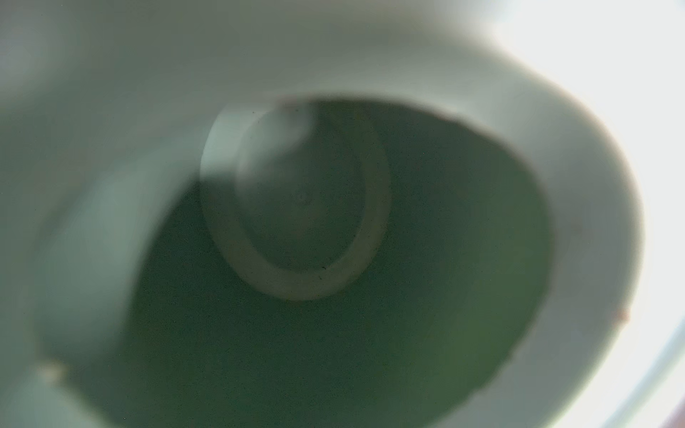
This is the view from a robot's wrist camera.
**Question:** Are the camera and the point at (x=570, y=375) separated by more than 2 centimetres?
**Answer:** yes

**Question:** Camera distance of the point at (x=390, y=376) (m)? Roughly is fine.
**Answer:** Its depth is about 0.07 metres.

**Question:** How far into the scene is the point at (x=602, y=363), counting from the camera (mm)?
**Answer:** Somewhere near 40 millimetres.

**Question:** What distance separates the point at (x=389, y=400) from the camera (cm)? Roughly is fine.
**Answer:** Roughly 7 centimetres from the viewpoint.

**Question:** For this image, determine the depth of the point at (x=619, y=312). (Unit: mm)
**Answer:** 40 millimetres from the camera.

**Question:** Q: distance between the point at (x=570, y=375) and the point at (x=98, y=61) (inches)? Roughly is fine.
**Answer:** 3 inches

